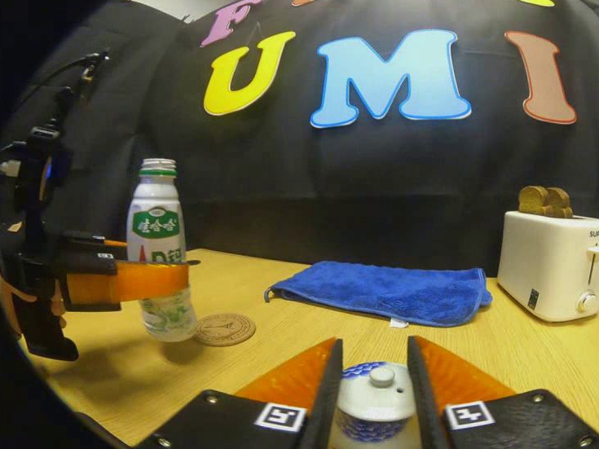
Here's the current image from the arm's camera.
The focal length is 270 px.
Input: Please report the distance between the lens and the spot at (183,372).
Output: 20.8cm
Input: Please report the distance between the lens and the spot at (239,314).
Output: 35.3cm
Input: Please report the distance between the lens and the spot at (303,178).
Output: 60.2cm
Input: Please report the distance between the lens and the spot at (186,116).
Output: 78.6cm
Input: Please report the distance between the lens and the spot at (297,341).
Output: 27.5cm
